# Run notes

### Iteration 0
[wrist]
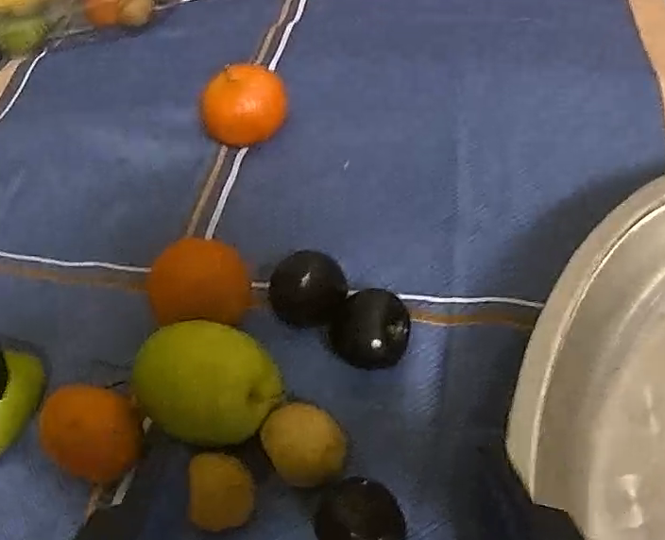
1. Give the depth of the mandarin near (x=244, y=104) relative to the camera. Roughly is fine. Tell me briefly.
Somewhere near 242 millimetres.
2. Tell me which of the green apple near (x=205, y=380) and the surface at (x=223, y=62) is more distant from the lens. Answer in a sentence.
That would be the surface at (x=223, y=62).

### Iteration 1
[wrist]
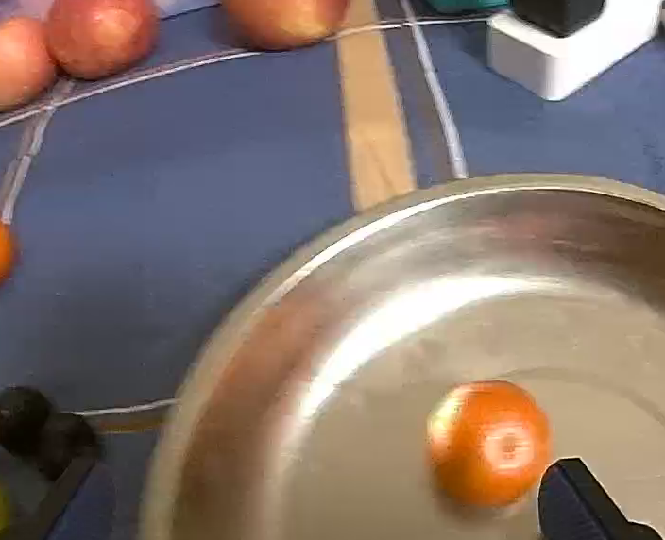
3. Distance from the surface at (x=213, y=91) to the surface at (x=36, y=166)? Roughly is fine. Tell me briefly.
Just about 114 millimetres.
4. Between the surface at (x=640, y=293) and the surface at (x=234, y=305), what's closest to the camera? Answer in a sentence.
I'd say the surface at (x=640, y=293).
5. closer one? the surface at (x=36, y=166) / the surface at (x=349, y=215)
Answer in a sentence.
The surface at (x=349, y=215) sits closer.

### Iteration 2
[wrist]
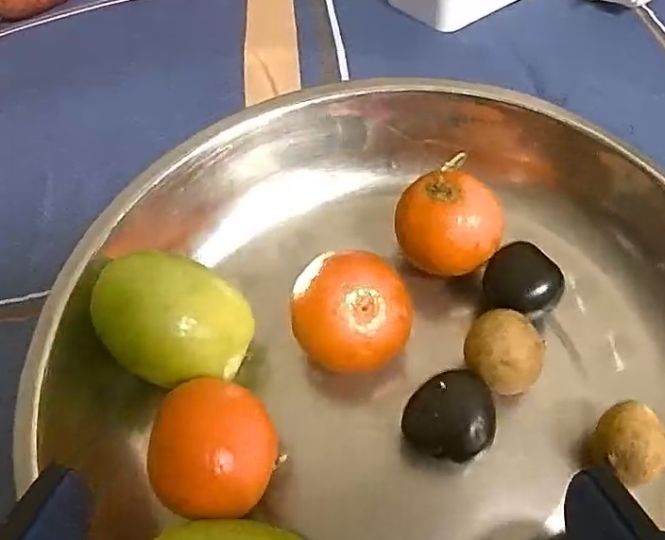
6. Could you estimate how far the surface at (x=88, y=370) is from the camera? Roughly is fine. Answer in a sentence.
I'd say 165 millimetres.
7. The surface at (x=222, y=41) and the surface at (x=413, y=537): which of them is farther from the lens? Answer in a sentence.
The surface at (x=222, y=41) is the more distant one.
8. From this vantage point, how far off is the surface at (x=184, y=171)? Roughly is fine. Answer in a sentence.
The camera is 195 millimetres from the surface at (x=184, y=171).
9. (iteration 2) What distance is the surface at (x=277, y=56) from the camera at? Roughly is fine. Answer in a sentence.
I'd say 264 millimetres.
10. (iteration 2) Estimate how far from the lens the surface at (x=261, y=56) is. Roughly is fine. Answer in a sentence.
I'd say 265 millimetres.
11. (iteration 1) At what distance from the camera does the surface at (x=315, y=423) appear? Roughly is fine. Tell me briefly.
Close to 186 millimetres.
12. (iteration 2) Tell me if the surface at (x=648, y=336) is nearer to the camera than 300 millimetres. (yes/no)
yes
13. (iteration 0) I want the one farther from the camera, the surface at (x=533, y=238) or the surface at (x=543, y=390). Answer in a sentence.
My answer is the surface at (x=533, y=238).
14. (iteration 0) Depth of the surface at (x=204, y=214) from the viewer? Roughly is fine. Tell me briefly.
Estimated at 243 millimetres.
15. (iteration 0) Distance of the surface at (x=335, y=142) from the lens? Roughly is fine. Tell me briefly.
Around 249 millimetres.
